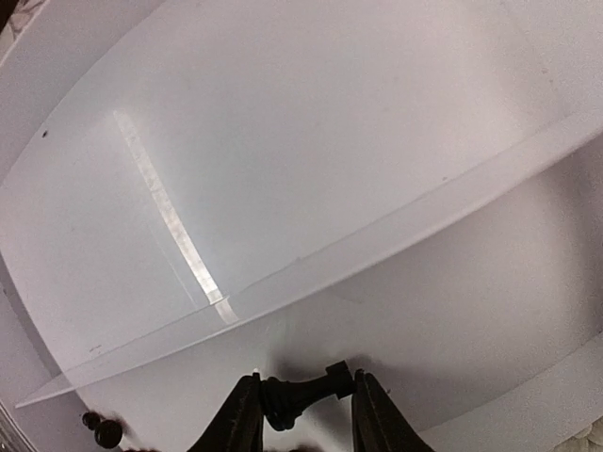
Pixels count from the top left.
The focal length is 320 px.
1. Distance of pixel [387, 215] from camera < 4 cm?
no
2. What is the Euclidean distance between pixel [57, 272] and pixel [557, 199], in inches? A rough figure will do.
7 in
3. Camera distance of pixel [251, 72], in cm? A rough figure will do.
9 cm
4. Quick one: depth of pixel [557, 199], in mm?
76 mm
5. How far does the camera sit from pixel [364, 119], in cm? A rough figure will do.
8 cm
